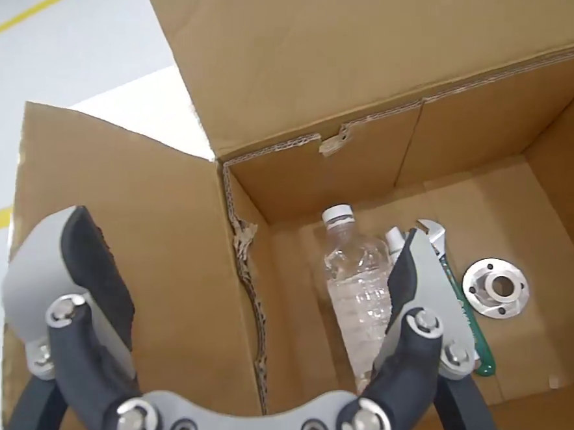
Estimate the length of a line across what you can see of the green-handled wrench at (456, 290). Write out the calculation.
Real size: about 15.3 cm
Edge pixels: (429, 219), (489, 375)
Size in the image = sqrt((489 - 429)^2 + (375 - 219)^2) = 167 px
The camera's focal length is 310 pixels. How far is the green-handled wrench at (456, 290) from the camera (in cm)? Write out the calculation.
Depth = focal length * real size / size in the image = 310 * 15.3 / 167 = 28.4 cm
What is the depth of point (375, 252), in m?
0.290
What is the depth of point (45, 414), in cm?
7.1
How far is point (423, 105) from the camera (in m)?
0.210
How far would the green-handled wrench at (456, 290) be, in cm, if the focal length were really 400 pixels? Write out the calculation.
Depth = focal length * real size / size in the image = 400 * 15.3 / 167 = 36.6 cm
